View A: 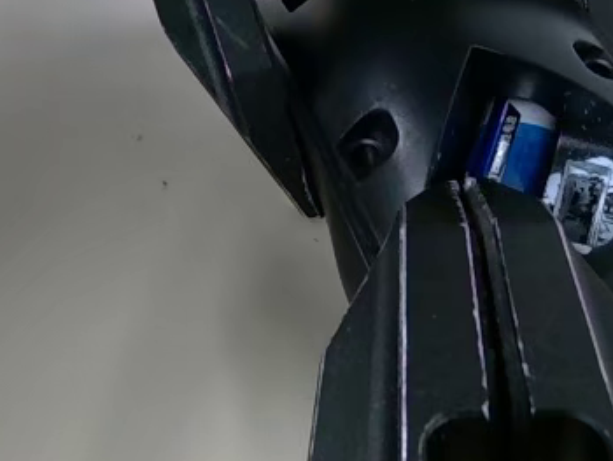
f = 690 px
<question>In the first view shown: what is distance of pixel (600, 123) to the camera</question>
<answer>3.9 inches</answer>
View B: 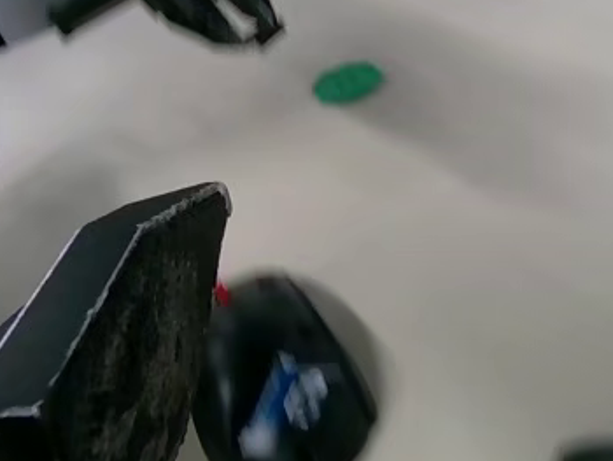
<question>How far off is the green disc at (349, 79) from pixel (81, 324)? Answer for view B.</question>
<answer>15.9 inches</answer>
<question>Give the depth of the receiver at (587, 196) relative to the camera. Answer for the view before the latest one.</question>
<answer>4.0 inches</answer>
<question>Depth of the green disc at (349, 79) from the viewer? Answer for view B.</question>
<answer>17.8 inches</answer>
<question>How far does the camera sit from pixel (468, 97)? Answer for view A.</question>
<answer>4.0 inches</answer>
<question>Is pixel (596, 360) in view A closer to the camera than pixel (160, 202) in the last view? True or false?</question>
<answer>True</answer>
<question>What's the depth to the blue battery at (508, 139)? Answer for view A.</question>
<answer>3.9 inches</answer>
